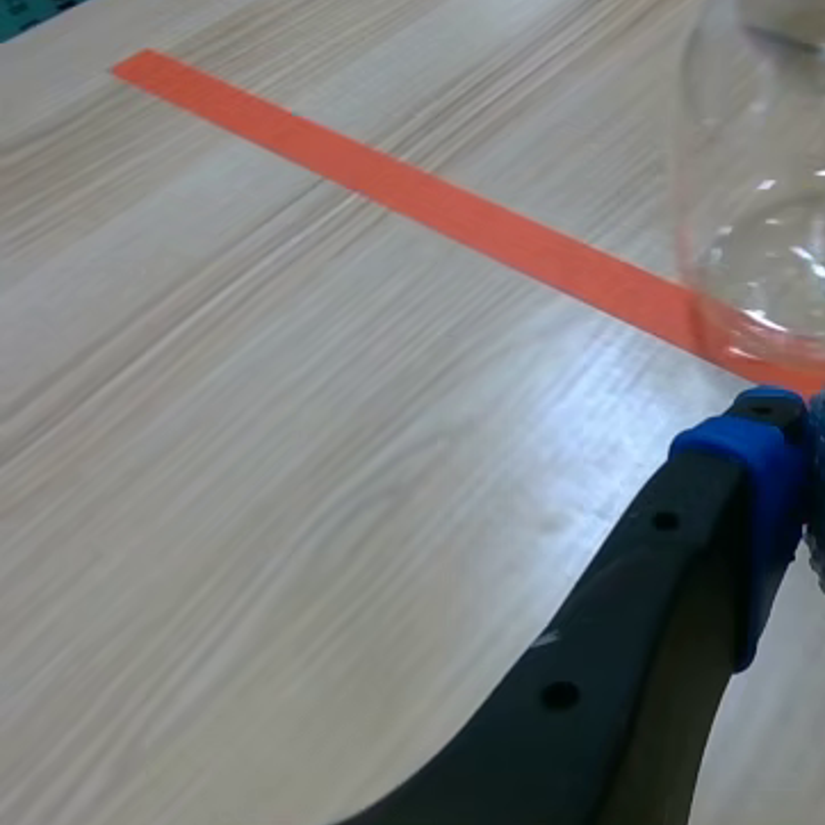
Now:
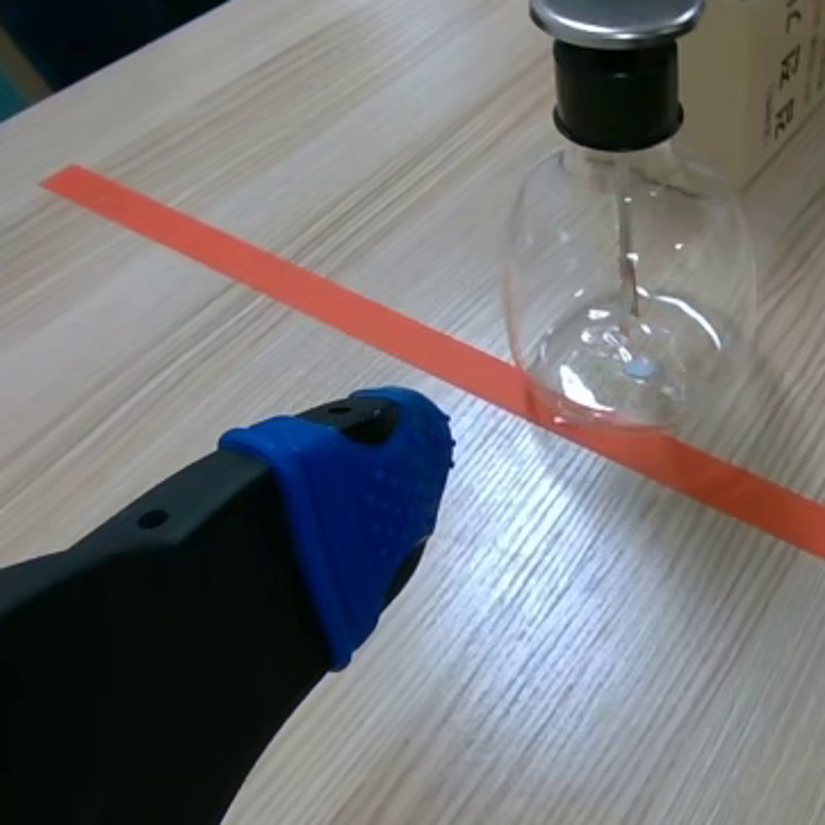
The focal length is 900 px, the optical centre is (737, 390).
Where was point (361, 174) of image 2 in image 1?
[477, 55]
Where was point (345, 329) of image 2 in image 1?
[455, 236]
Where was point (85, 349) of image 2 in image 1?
[140, 257]
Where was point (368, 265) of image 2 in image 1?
[482, 160]
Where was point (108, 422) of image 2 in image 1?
[159, 346]
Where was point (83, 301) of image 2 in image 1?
[143, 201]
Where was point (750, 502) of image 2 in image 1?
out of view
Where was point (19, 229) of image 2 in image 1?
[80, 119]
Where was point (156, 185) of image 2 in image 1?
[237, 70]
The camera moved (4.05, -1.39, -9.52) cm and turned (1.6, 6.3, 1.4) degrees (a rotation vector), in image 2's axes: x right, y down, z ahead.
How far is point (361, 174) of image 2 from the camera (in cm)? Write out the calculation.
Same point in image 1: (477, 55)
Lens distortion: small
With the camera's turn undone = (477, 55) rotated by (-1.6, -6.3, -1.4) degrees = (361, 79)
Disparity in y = 79 - 174 = -95 px
Pixels from centre = 79 - 390 = -311 px
Depth = (focal length * move down - pixels from centre * move ahead) / disparity = (900 * (-1.39) - (-311) * (-9.52)) / (-95) = (-1251 - 2960.72) / (-95) = -4211.72 / (-95) = 44.3 cm
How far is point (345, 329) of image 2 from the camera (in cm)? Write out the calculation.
Same point in image 1: (455, 236)
Lens distortion: small
With the camera's turn undone = (455, 236) rotated by (-1.6, -6.3, -1.4) degrees = (340, 264)
Disparity in y = 264 - 329 = -65 px
Pixels from centre = 264 - 390 = -126 px
Depth = (focal length * move down - pixels from centre * move ahead) / disparity = (900 * (-1.39) - (-126) * (-9.52)) / (-65) = (-1251 - 1199.52) / (-65) = -2450.52 / (-65) = 37.7 cm
